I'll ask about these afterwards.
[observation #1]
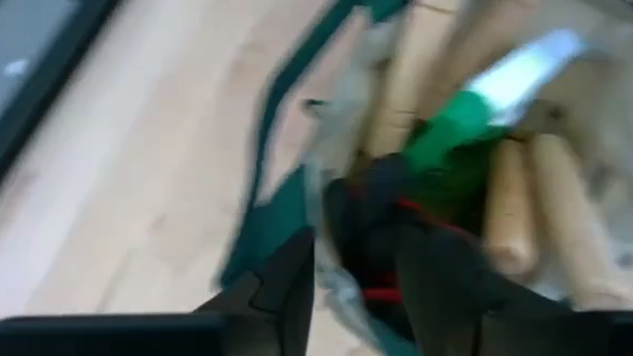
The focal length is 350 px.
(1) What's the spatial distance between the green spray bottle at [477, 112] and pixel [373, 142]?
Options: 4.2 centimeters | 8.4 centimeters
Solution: 4.2 centimeters
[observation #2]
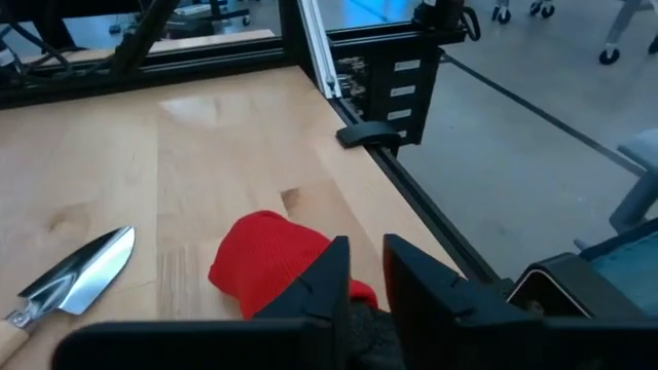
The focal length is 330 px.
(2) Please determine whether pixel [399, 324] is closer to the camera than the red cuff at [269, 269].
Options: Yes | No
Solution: Yes
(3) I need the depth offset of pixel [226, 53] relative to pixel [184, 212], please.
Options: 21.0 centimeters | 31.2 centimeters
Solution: 21.0 centimeters
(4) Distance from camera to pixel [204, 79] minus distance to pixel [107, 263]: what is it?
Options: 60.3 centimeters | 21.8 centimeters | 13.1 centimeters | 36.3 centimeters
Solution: 21.8 centimeters
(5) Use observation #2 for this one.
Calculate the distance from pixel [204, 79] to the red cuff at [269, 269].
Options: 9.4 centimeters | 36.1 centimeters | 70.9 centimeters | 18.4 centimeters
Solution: 36.1 centimeters
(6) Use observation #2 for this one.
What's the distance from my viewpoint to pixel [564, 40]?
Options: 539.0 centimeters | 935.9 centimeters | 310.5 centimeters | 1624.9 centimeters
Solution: 310.5 centimeters
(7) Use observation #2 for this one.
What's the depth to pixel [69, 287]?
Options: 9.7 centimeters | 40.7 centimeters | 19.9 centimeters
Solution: 19.9 centimeters
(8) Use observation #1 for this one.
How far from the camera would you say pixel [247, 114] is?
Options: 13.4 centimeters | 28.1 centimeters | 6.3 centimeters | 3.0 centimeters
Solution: 28.1 centimeters
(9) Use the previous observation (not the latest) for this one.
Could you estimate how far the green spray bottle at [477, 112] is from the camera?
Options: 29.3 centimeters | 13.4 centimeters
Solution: 13.4 centimeters
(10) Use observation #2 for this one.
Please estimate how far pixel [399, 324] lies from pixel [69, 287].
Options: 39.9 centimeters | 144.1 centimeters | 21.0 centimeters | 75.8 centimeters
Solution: 21.0 centimeters
